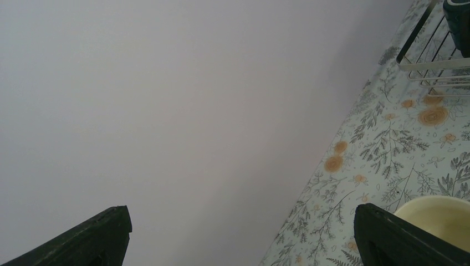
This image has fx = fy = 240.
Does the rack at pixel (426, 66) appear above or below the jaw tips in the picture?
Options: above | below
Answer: above
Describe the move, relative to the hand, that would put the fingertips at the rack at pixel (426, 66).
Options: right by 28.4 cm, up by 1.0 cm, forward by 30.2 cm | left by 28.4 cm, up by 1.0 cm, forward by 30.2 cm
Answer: right by 28.4 cm, up by 1.0 cm, forward by 30.2 cm
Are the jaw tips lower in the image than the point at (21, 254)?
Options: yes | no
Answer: no
